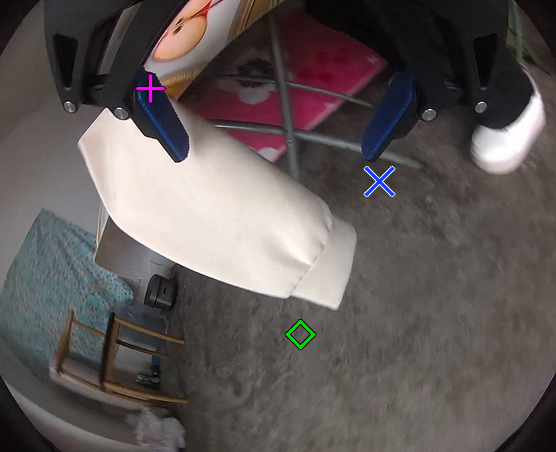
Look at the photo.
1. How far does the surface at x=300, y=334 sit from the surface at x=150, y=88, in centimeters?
48.4
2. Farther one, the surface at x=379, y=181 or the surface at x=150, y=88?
surface at x=379, y=181
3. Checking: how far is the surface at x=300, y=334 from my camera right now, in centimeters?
42.1
